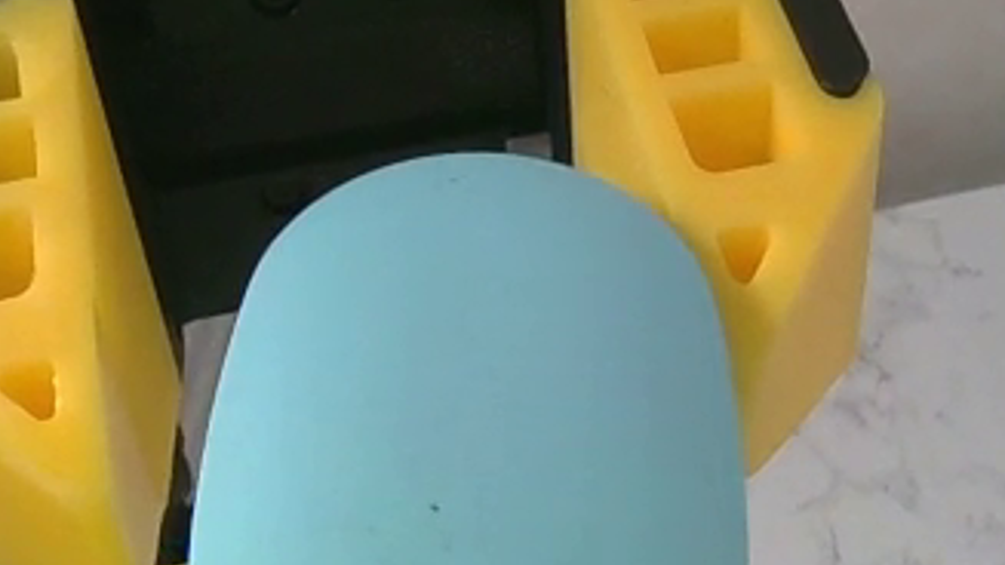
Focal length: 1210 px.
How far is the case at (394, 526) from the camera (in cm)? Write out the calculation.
Physical span ≈ 4.0 cm
Opposite edges: (195, 526), (745, 526)
Span in the image = 745 − 195 = 550 px
Distance from the camera = focal length × physical span ÷ span in the image = 1210 × 4.0 ÷ 550 = 8.8 cm
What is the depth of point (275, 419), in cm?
9.3
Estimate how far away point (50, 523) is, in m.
0.097
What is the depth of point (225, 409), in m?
0.095
